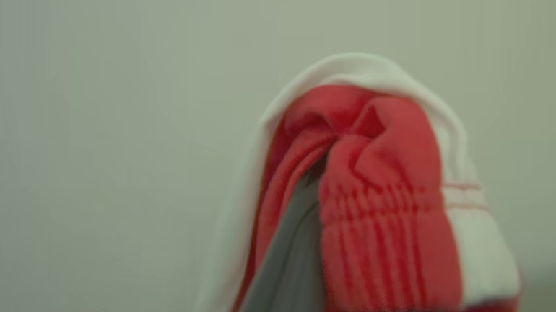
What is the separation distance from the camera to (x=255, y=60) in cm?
51.5

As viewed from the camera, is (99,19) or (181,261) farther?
(181,261)

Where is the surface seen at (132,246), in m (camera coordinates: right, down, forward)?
(-0.226, 0.142, 0.615)

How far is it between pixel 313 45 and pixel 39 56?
37.8cm

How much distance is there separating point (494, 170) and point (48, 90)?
2.288 ft

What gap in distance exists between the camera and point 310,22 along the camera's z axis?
494 mm

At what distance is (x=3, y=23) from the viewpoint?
0.501 m

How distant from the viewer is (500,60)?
50.6cm

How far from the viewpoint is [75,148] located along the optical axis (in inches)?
22.27

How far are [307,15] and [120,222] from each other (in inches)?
17.00

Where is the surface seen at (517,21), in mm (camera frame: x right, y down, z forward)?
(365, -205, 484)

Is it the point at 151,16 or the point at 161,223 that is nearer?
the point at 151,16

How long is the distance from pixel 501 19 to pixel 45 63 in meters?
0.662

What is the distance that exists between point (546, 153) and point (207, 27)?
59.1cm

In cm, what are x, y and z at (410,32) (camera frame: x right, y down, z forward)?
(19.6, -18.2, 49.5)

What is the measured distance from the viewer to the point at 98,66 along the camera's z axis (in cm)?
52.2

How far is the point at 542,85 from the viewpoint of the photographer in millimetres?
519

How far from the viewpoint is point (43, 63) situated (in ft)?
1.709

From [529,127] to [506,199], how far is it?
0.438ft

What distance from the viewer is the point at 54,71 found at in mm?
525

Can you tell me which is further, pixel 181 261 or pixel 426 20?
pixel 181 261
